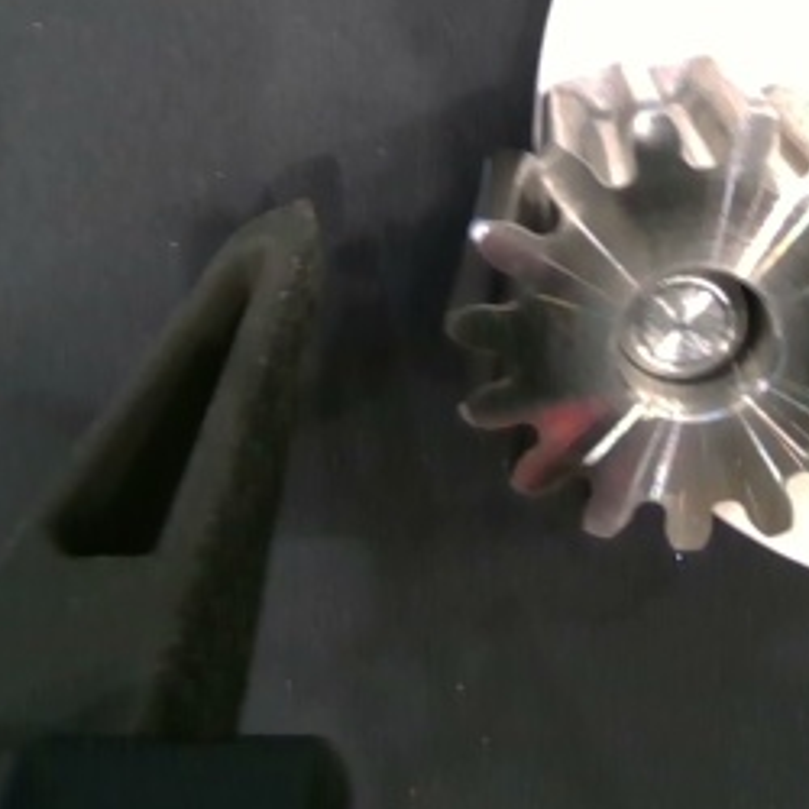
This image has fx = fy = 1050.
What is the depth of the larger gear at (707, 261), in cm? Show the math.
Actual size ≈ 4.2 cm
Edge pixels: (653, 500), (746, 96)
Size in the image = √((746 − 653)² + (500 − 96)²) = 415 px
Depth = focal length × actual size ÷ size in the image = 1050 × 4.2 ÷ 415 = 10.6 cm
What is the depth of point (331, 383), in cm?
15.3
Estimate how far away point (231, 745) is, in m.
0.061
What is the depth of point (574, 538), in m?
0.161
